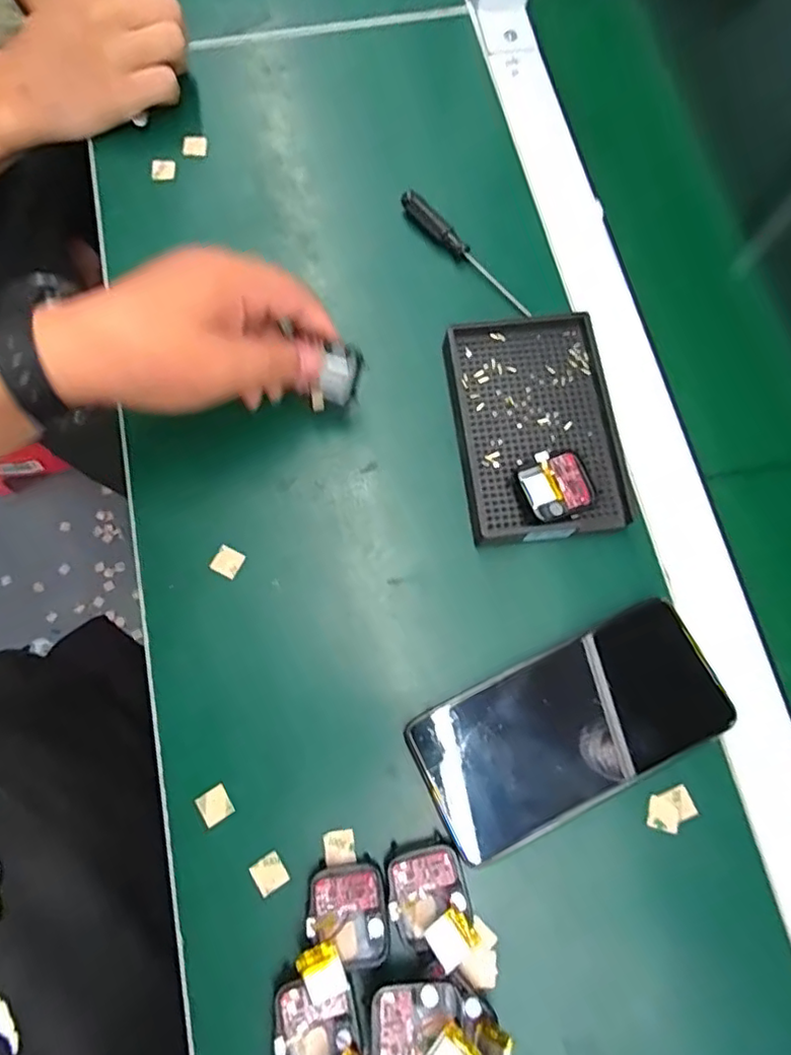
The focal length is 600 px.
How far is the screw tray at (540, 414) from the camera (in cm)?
36.3
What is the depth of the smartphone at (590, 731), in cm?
32.2
